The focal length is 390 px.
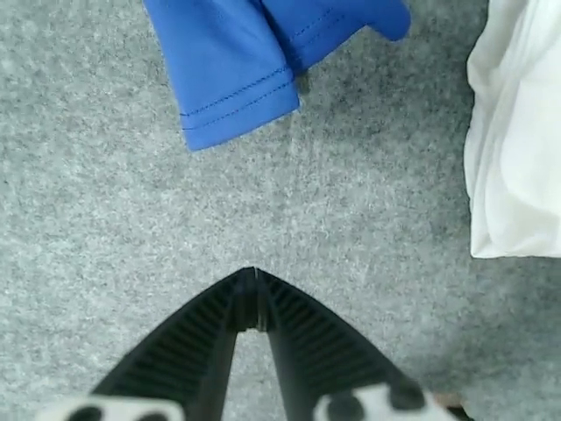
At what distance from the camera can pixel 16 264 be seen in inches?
8.71

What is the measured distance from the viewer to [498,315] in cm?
22.3

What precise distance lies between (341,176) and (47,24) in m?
0.16

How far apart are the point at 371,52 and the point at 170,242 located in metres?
0.14

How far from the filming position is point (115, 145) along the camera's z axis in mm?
199

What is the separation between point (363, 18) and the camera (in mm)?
153

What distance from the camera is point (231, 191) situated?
20.4cm

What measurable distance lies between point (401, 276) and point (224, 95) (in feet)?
0.44

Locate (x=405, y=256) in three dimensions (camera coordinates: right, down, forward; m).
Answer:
(0.068, 0.024, 0.213)

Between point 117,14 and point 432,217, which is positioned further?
point 432,217

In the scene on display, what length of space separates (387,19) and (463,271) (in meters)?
0.14

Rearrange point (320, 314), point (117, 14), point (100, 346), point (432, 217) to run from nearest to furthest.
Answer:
1. point (320, 314)
2. point (117, 14)
3. point (432, 217)
4. point (100, 346)

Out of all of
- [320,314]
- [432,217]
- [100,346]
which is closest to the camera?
[320,314]

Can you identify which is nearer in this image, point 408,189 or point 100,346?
point 408,189

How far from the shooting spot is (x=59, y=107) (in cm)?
19.4

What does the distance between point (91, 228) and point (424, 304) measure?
187 millimetres

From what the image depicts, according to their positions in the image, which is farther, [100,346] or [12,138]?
[100,346]

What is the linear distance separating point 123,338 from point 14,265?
7.3 centimetres

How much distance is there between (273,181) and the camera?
0.20 m

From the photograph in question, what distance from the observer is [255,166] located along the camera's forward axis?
0.657 ft

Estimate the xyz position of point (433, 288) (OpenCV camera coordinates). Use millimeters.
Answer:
(85, 42, 219)

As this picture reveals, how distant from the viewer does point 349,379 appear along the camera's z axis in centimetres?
8.5

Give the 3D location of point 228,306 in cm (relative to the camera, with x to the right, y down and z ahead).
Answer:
(-1.4, 2.6, 11.1)
